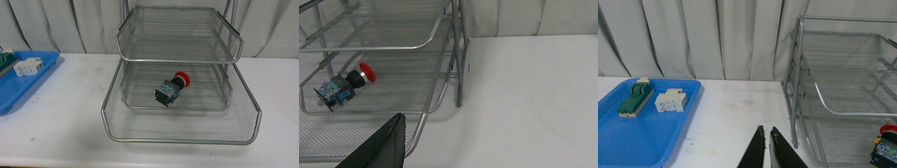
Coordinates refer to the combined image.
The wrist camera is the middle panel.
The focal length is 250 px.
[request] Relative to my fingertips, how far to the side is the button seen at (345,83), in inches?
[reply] left: 8.1 in
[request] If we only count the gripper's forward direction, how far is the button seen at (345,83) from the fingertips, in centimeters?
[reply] about 22.8 cm
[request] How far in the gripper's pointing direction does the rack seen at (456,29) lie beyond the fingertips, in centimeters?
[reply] about 38.5 cm
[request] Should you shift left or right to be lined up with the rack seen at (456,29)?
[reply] left
